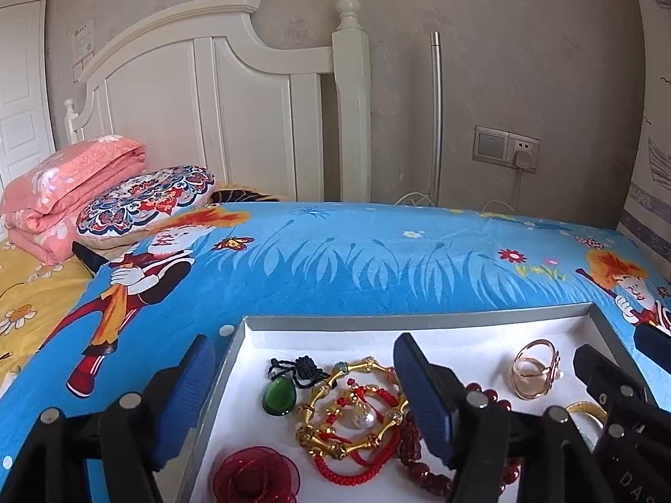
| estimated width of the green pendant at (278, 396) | 2.1 centimetres |
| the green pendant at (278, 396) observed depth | 17.3 centimetres |
